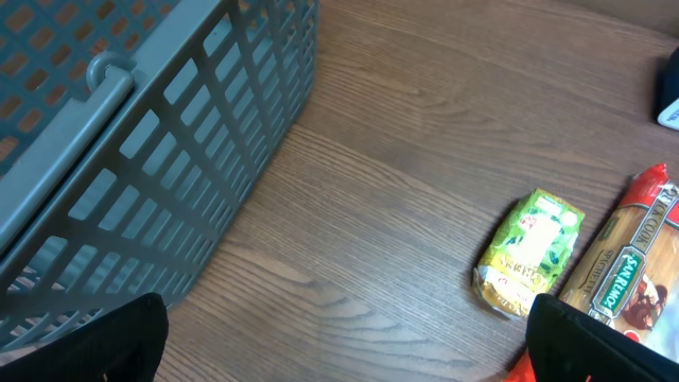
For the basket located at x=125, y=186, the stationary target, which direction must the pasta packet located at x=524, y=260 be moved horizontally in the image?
left
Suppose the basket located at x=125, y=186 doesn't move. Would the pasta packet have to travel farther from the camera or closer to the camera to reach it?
closer
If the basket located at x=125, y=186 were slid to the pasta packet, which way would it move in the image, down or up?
down
